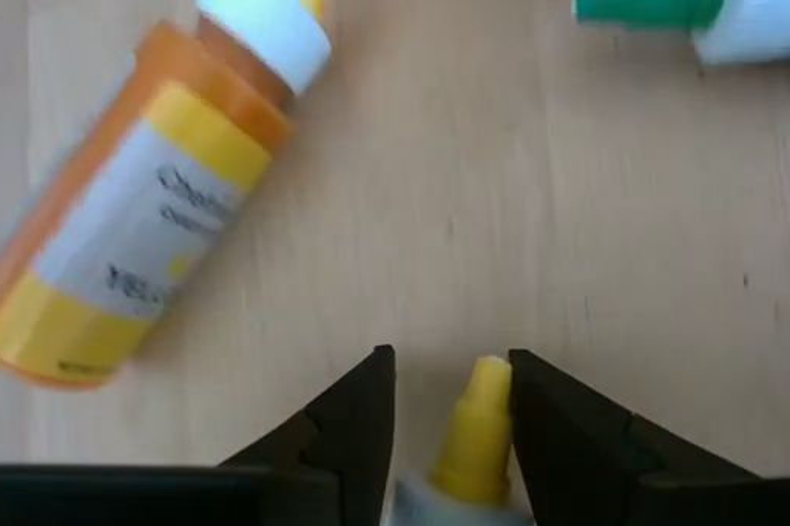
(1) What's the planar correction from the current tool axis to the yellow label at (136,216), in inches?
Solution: Left 2.5 in, then up 1.3 in.
